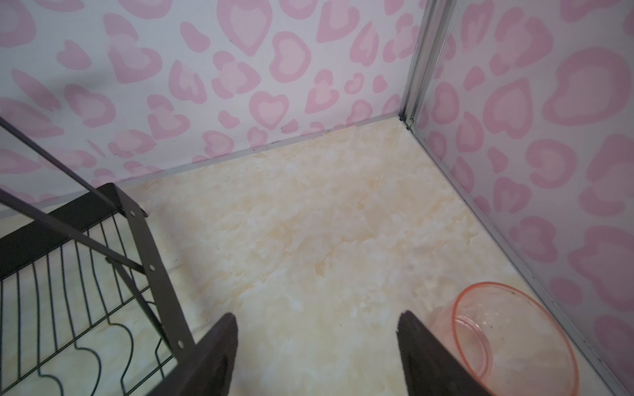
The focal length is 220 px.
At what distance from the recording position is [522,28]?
0.887 ft

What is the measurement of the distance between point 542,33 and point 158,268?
0.519 m

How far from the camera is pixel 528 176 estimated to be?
30.7cm

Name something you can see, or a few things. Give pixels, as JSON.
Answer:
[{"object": "clear pink cup", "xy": [508, 336]}]

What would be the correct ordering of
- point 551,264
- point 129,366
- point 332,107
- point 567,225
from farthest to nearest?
1. point 332,107
2. point 551,264
3. point 567,225
4. point 129,366

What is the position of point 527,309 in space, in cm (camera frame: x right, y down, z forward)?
(19.2, 9.3, 19.9)

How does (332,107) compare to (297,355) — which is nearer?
(297,355)

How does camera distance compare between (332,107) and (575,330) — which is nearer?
(575,330)

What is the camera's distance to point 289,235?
0.334 m

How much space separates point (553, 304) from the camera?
1.017 feet

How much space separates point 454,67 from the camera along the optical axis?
375mm

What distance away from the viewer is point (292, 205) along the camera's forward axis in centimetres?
36.4

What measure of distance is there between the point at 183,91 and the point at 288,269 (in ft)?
1.023

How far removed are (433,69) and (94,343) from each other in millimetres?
633

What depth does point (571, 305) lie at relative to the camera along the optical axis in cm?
29.2

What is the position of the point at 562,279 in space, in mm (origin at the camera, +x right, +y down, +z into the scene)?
(332, 101, 296)

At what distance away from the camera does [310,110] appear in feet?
1.452

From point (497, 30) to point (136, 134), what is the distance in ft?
1.872
